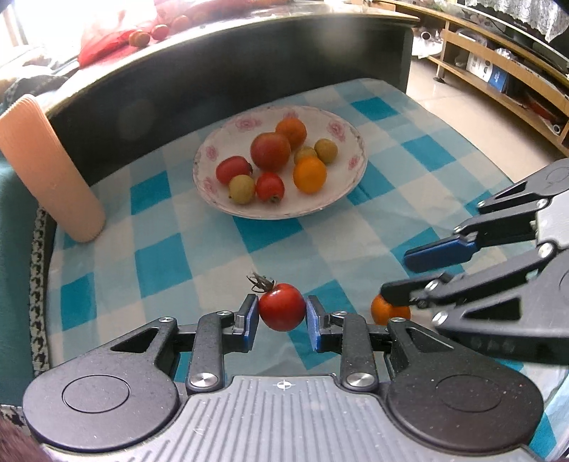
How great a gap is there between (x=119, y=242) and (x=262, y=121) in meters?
0.224

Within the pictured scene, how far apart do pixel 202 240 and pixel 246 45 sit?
24.7cm

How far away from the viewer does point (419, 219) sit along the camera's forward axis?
234mm

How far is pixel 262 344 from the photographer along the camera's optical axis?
18.8cm

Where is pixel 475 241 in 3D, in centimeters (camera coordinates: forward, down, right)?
(12.7, 0.1, 11.3)

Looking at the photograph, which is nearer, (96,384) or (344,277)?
(96,384)

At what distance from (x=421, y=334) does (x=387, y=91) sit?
41.4 cm

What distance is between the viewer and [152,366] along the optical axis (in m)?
0.063

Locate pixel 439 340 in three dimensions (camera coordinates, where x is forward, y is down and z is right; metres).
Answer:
(0.075, 0.035, 0.053)

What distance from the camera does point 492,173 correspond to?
256 millimetres

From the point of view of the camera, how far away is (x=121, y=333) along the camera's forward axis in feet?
0.640

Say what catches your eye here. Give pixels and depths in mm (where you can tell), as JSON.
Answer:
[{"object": "peach ribbed cylinder", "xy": [49, 166]}, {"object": "red cherry tomato", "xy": [281, 311], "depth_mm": 137}, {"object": "white floral plate", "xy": [339, 173], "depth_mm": 259}, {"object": "dark raised counter wall", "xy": [248, 64], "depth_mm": 291}]

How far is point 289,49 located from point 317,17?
0.062m

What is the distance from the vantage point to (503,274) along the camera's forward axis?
0.080 m

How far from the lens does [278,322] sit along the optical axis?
0.138 meters

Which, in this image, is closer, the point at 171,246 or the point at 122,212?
the point at 171,246

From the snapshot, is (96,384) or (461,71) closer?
(96,384)

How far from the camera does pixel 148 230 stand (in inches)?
10.16
